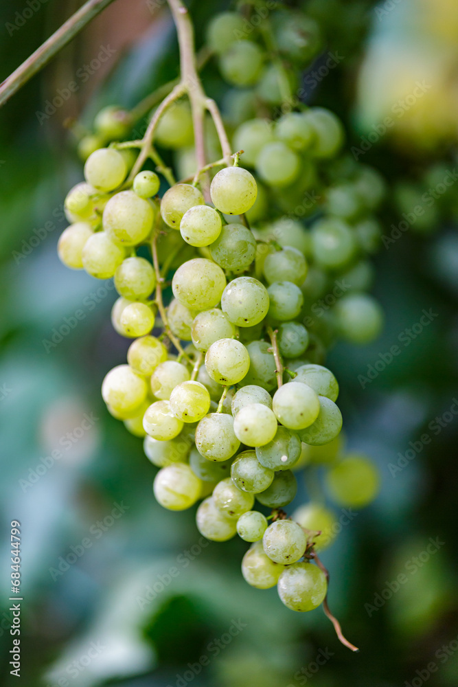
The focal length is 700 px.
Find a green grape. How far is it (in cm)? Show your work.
Pixel: (128, 218)
Opposite edges: (119, 192), (137, 244)
Apparent span = √((137 - 119)² + (244 - 192)²) = 55 px
True span ≈ 1.6 cm
Depth = focal length · true span / apparent span = 700 · 1.6 / 55 = 20.4 cm
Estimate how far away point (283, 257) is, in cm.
21.0
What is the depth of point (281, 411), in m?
0.184
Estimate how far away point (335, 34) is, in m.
0.282
